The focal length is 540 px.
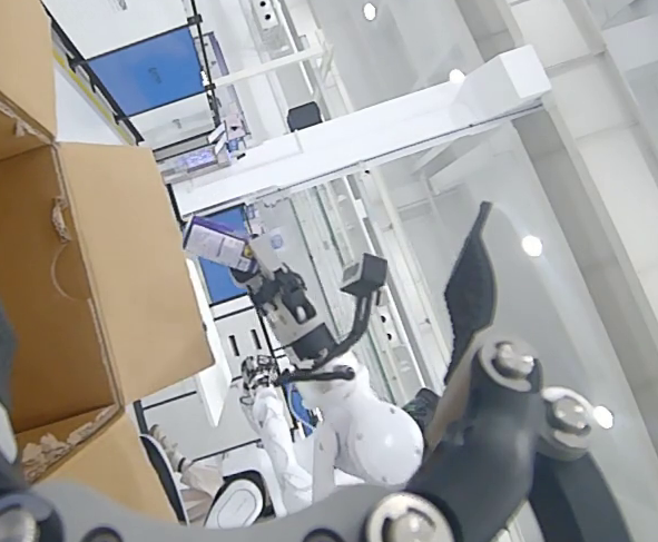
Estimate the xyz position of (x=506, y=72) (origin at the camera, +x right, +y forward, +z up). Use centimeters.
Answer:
(150.5, 469.5, 168.6)

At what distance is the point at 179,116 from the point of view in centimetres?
495.0

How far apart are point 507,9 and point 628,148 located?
1.588m

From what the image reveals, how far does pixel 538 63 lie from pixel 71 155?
499.1 cm

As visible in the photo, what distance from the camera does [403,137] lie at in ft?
18.317

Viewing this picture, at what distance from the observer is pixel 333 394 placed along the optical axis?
1.936 feet

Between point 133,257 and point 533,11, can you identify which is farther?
point 533,11

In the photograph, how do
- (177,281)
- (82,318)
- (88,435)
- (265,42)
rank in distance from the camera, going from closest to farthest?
(88,435)
(82,318)
(177,281)
(265,42)

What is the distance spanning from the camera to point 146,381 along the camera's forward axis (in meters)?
0.438

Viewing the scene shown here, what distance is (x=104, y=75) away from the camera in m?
3.857

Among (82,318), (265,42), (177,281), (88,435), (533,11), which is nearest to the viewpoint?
(88,435)

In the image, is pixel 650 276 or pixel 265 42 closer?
pixel 650 276

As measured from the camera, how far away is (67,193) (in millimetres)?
409

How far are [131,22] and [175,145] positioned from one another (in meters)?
2.071

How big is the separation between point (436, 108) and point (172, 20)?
294.6 centimetres

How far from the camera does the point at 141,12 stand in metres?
3.338

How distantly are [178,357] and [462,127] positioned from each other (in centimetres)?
542.5

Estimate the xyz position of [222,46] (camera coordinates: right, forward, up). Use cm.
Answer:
(-133.2, 654.5, 292.8)

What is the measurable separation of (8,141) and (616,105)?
216.09 inches

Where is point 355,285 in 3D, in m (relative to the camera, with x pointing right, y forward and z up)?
(0.030, 0.642, -0.015)

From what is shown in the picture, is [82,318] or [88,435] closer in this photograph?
[88,435]

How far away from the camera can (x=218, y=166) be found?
575.5cm

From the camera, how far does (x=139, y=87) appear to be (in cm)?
421.9
